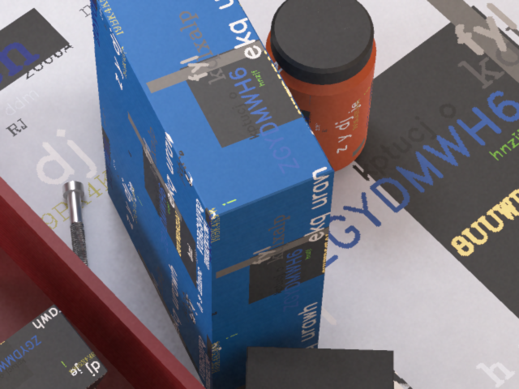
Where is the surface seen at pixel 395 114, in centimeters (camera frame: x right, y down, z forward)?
(8.1, -4.7, 120.0)

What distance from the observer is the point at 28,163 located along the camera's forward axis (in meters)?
1.18

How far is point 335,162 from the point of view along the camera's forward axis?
1163mm

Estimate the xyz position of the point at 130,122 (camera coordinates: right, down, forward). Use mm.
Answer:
(-66, -36, 1025)

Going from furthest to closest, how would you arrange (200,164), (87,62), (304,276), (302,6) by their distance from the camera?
(87,62) > (302,6) > (304,276) > (200,164)

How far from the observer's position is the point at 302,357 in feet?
3.45

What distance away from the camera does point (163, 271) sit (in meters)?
1.09

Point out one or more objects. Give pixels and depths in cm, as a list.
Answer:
- jar (328, 70): 108.4 cm

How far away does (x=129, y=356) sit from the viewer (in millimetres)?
1072

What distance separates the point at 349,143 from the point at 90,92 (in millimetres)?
163

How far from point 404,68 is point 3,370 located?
0.34 m

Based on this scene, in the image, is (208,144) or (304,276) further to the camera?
(304,276)

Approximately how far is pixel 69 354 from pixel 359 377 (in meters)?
0.15

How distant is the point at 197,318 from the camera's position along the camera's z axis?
1.05 meters

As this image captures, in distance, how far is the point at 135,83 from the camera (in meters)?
0.97

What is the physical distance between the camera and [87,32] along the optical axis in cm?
122.6

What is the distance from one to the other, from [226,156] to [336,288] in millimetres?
217
